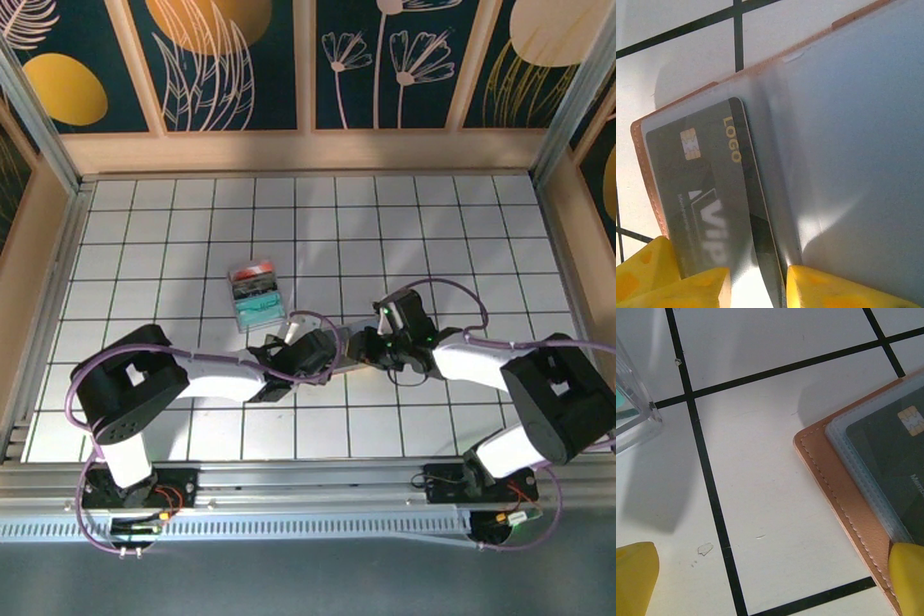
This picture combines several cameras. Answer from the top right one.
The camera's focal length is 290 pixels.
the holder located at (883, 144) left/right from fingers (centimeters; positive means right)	+3.2
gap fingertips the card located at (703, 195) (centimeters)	3.7
